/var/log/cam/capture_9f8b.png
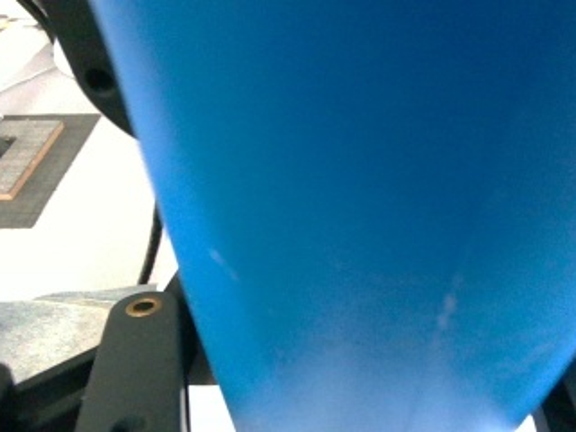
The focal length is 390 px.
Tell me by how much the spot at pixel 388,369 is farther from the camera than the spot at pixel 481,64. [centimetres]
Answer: 2.7 cm
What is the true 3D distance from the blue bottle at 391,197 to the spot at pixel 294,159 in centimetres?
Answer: 1.1 cm
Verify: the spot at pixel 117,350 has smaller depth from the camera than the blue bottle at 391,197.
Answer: No
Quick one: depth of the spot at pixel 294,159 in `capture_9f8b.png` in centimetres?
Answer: 4.1 cm
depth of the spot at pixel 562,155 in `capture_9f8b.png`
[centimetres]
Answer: 3.8 cm
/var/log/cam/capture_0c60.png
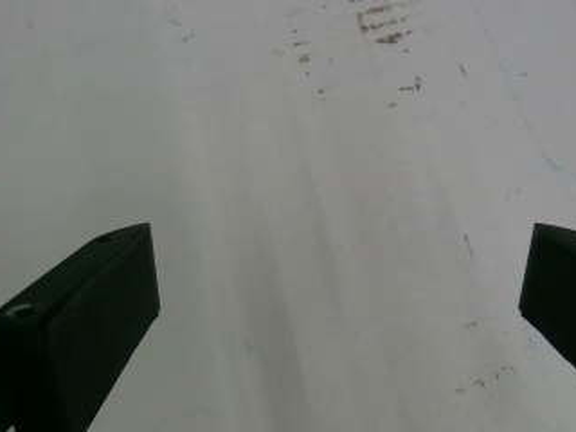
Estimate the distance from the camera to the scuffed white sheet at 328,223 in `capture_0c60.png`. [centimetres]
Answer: 20.4 cm
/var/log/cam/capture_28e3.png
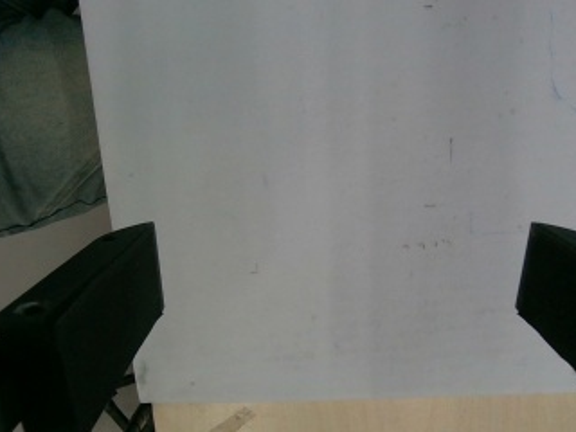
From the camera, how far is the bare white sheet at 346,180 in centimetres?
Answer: 26.2 cm
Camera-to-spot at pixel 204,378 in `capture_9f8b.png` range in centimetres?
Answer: 7.8 cm
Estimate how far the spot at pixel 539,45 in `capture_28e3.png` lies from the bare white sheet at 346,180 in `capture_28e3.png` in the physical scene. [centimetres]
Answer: 14.7 cm
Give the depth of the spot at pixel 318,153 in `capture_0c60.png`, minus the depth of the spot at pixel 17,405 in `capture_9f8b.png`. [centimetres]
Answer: 14.8 cm
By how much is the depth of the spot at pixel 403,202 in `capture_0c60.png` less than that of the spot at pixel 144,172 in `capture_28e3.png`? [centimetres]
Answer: 6.6 cm
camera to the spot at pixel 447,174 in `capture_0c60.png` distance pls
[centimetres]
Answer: 21.3 cm
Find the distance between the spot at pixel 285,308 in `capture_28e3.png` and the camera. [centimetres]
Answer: 28.1 cm
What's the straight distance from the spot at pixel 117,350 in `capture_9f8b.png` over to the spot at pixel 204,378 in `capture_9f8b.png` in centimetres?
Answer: 1.9 cm
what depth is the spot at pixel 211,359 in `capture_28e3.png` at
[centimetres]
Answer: 29.3 cm
